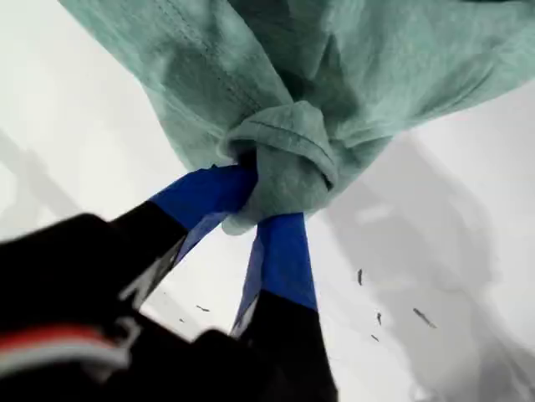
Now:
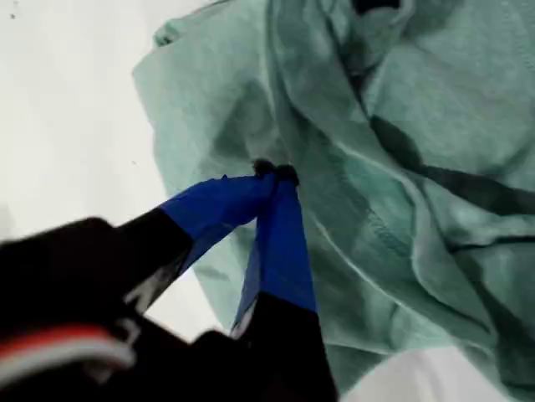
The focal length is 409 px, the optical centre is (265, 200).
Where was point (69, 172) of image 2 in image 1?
[69, 90]
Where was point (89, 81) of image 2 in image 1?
out of view
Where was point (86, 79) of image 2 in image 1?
out of view
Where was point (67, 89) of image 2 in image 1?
out of view
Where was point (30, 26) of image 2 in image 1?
out of view
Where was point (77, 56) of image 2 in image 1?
out of view
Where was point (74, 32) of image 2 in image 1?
out of view
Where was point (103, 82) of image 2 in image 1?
out of view
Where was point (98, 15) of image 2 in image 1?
out of view
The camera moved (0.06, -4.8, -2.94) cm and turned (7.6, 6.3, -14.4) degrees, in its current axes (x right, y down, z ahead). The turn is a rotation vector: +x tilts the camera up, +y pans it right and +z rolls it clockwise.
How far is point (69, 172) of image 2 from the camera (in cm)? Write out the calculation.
Same point in image 1: (69, 90)
Lens distortion: small
Corrected for the turn = (69, 90) rotated by (-7.6, -6.3, 14.4) degrees = (47, 90)
Shift in y = 90 - 172 = -82 px
Pixels from centre = 90 - 200 = -110 px
Depth = (focal length × move down - pixels from centre × move ahead) / shift = (409 × (-4.8) - (-110) × (-2.94)) / (-82) = (-1963.2 - 323.4) / (-82) = -2286.6 / (-82) = 27.9 cm
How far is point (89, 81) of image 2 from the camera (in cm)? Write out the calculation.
Same point in image 1: out of view, so can't triangulate
Estimated depth ≈ 24.8 cm
